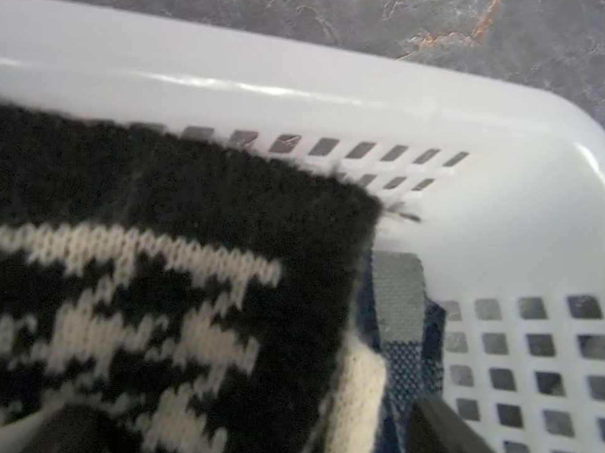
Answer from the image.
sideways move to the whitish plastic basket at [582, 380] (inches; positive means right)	3.9
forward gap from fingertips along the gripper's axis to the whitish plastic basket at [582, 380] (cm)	2.3
